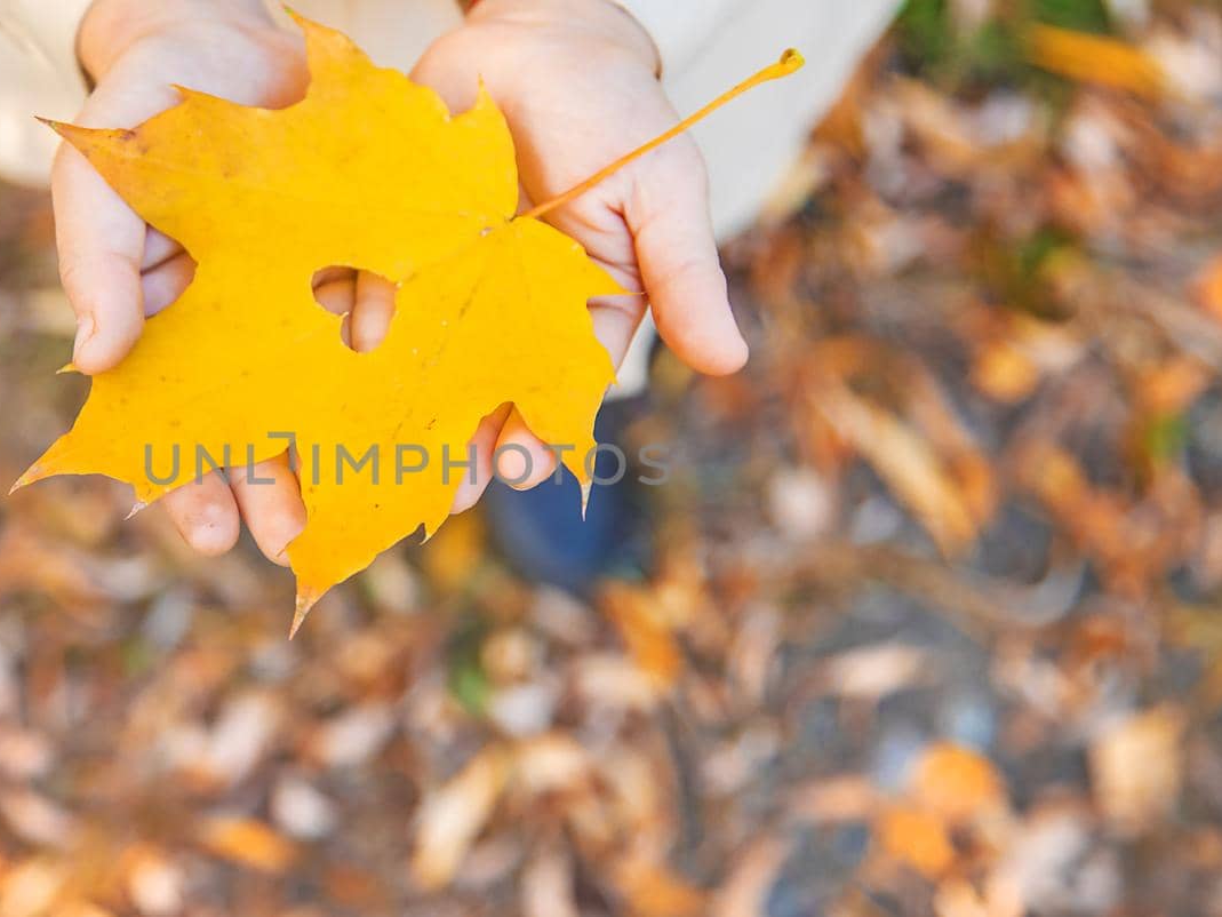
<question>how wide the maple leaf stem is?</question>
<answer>I'd estimate 0.1 inches.</answer>
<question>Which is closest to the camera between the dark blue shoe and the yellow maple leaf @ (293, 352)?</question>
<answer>Going with the yellow maple leaf.</answer>
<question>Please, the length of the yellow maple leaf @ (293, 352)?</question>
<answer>I'd guess 8.6 inches.</answer>
